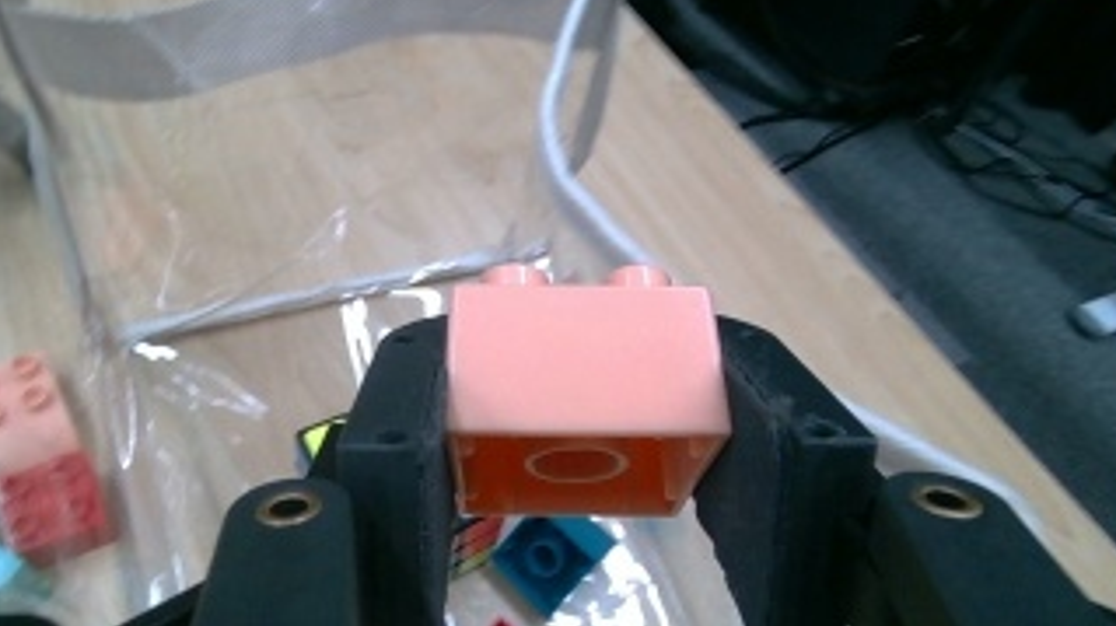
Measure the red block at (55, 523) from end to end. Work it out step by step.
True span ≈ 3.3 cm
Opposite edges: (37, 467), (66, 554)
Apparent span = sqrt((66 - 37)^2 + (554 - 467)^2) = 92 px
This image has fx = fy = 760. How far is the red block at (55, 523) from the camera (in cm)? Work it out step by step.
Depth = focal length * true span / apparent span = 760 * 3.3 / 92 = 27.3 cm
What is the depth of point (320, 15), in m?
0.23
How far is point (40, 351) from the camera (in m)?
0.32
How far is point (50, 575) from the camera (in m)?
0.27
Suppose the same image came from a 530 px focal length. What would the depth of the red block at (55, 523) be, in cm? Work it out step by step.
Depth = focal length * true span / apparent span = 530 * 3.3 / 92 = 19.0 cm
